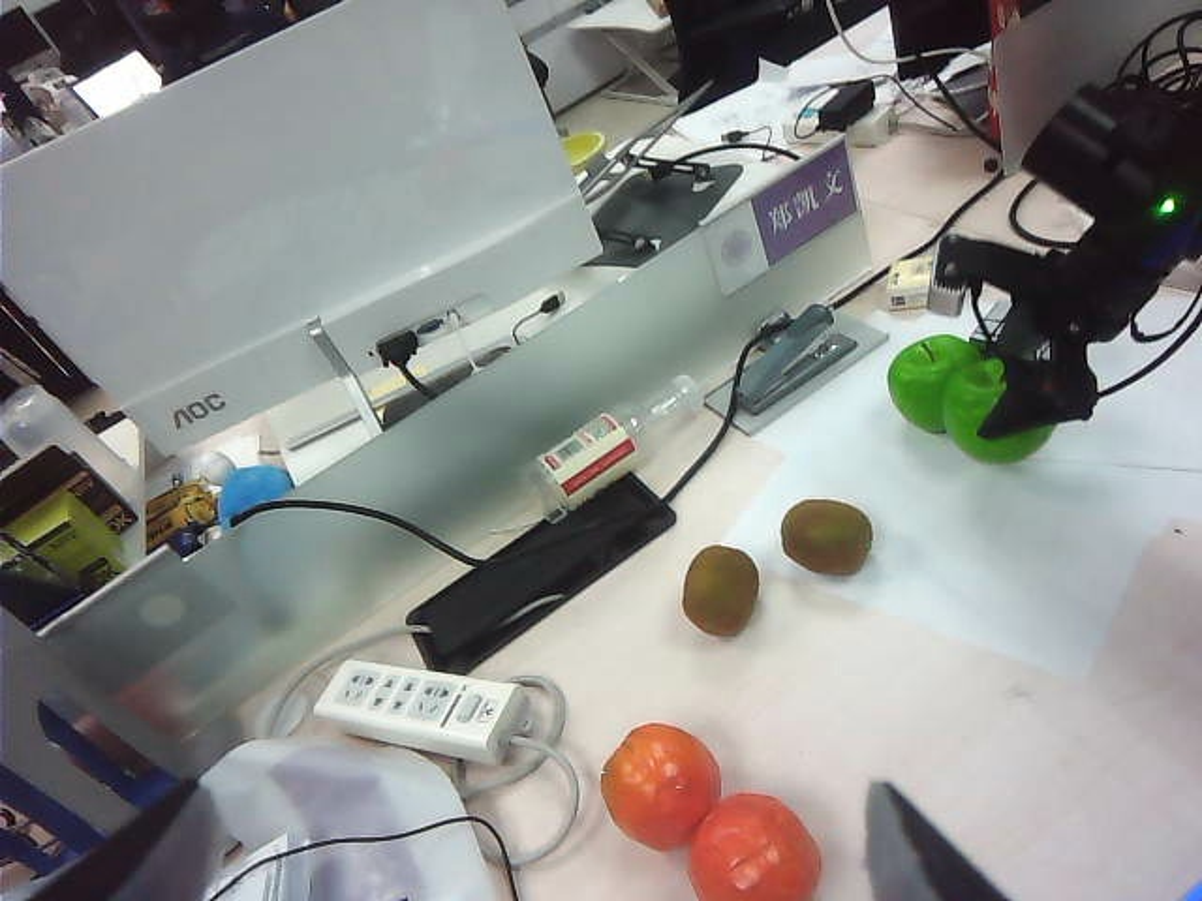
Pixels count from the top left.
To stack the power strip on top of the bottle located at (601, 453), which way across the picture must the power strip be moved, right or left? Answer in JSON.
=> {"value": "right"}
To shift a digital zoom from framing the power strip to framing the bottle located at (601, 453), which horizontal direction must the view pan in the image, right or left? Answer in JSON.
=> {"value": "right"}
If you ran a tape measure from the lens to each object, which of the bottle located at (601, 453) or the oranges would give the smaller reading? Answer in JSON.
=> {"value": "the oranges"}
